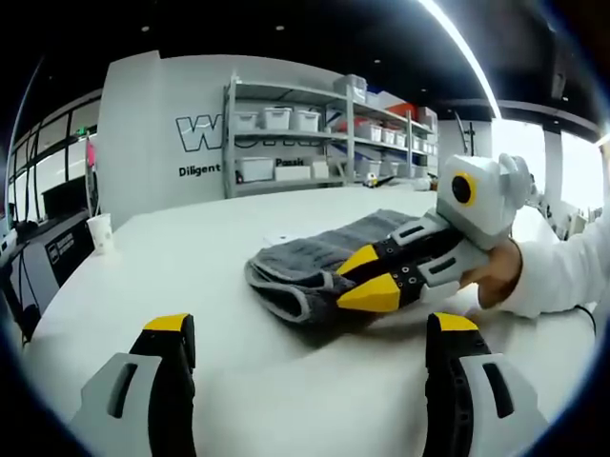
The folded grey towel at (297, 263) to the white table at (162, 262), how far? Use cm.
roughly 23.9 cm
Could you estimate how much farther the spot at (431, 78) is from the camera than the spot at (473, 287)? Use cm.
roughly 231.7 cm
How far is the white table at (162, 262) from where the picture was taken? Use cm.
roughly 27.7 cm
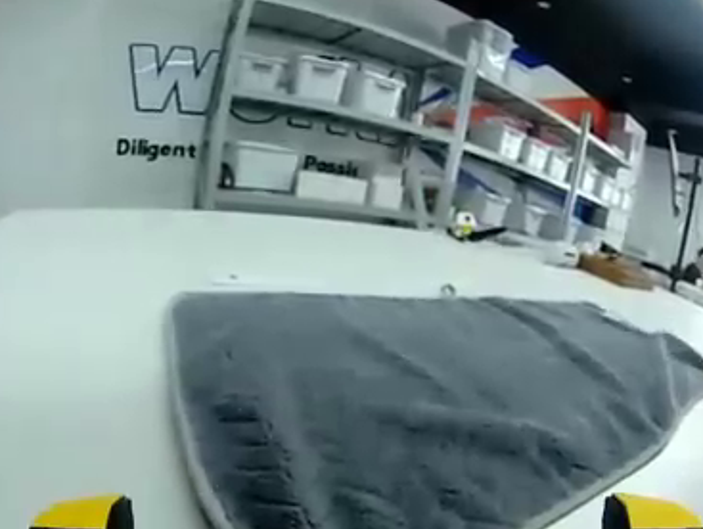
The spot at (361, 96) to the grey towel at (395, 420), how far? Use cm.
roughly 224.9 cm
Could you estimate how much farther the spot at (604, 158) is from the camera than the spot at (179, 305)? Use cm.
roughly 365.4 cm
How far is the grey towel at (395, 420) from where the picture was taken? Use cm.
roughly 22.4 cm
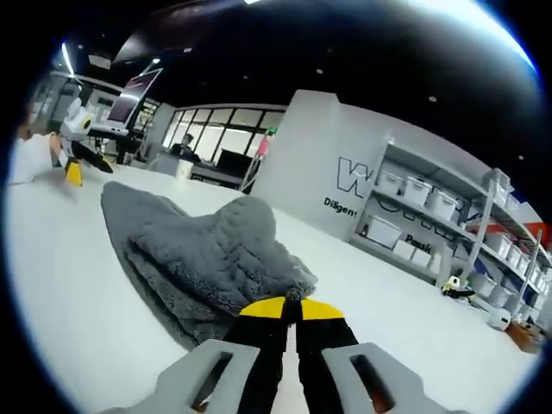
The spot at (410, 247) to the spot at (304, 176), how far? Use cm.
roughly 177.4 cm
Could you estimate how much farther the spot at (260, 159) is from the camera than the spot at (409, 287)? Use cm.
roughly 222.6 cm
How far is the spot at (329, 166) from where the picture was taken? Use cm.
roughly 256.3 cm
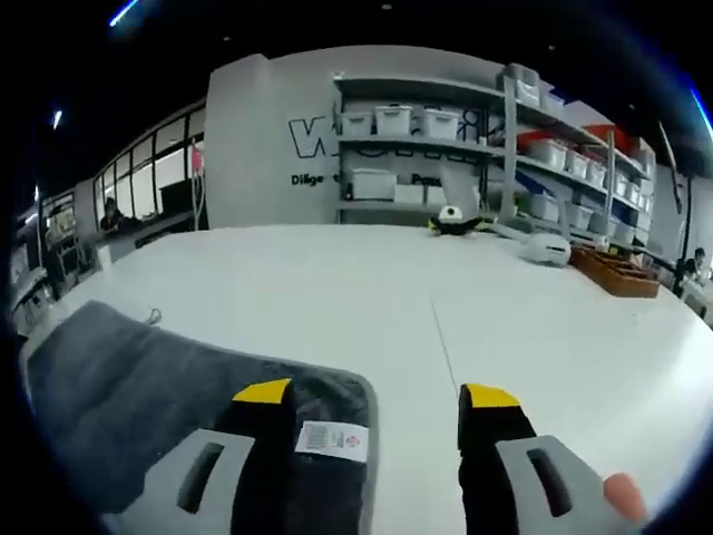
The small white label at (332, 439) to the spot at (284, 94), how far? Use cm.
roughly 289.1 cm
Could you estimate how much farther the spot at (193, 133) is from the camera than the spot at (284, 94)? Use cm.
roughly 50.5 cm
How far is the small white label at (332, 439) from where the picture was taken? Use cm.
roughly 14.0 cm
